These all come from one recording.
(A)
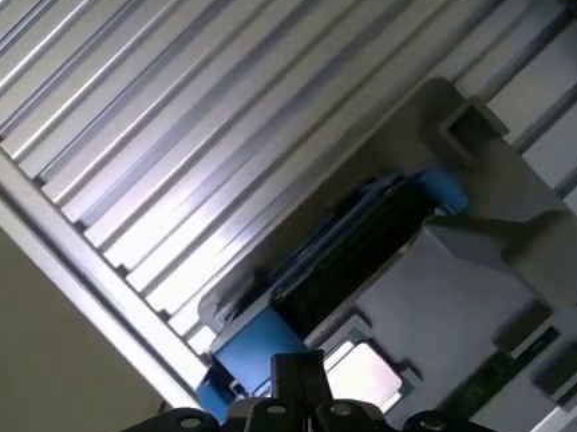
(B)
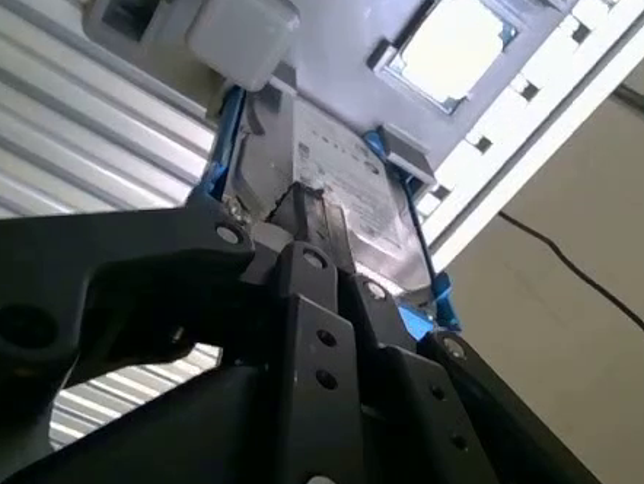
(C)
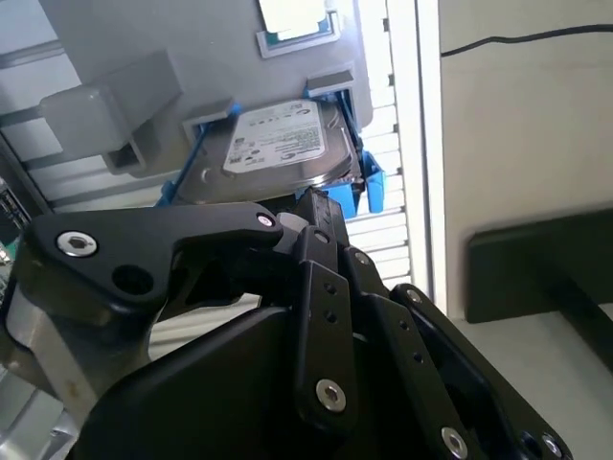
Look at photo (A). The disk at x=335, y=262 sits 19.2 cm from the camera.
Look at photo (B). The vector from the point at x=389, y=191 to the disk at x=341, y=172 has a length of 3.6 cm.
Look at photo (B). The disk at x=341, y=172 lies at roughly 27.0 cm from the camera.
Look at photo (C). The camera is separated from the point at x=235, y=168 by 20.7 cm.
